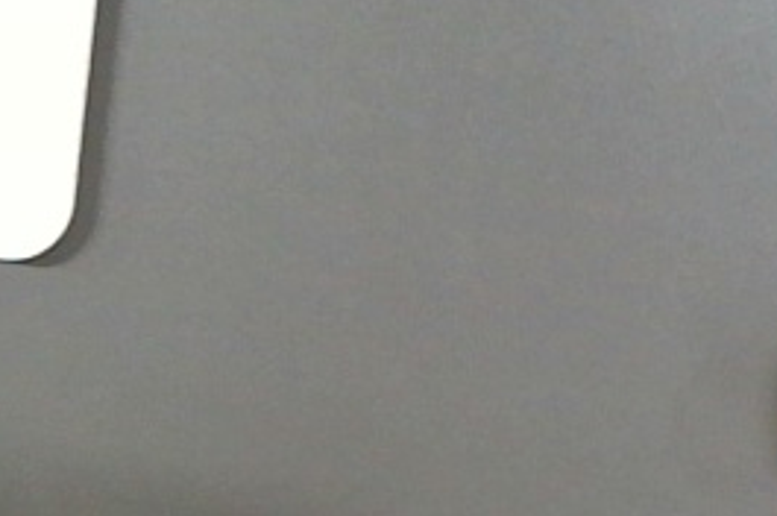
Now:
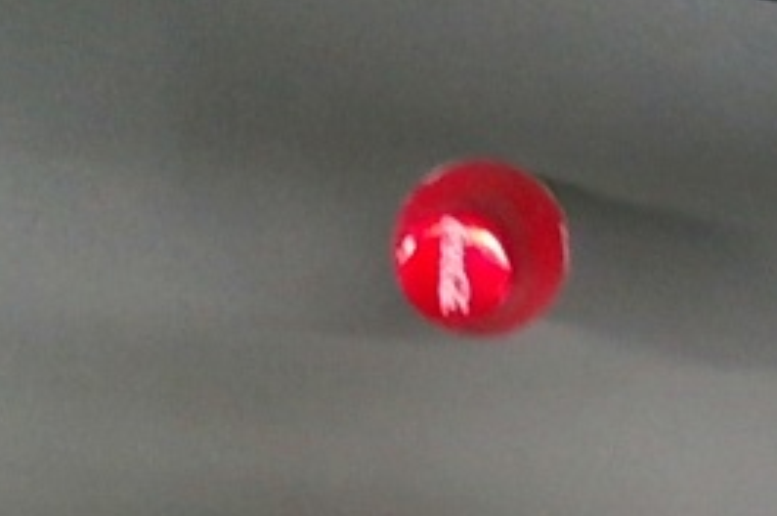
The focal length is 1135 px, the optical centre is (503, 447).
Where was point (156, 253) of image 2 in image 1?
out of view
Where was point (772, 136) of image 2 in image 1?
out of view
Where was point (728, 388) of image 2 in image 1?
out of view
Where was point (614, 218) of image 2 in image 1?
out of view
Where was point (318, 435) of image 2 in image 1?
out of view
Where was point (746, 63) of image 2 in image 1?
out of view
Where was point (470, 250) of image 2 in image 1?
out of view
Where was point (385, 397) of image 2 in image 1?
out of view
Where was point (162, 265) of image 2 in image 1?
out of view
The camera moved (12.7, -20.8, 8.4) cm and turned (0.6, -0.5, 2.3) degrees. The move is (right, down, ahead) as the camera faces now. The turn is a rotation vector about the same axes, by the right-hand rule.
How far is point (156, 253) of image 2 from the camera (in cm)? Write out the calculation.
Match in image 1: out of view, so can't triangulate
Depth ≈ 43.9 cm
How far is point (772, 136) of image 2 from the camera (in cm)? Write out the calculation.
Match in image 1: out of view, so can't triangulate
Depth ≈ 41.8 cm
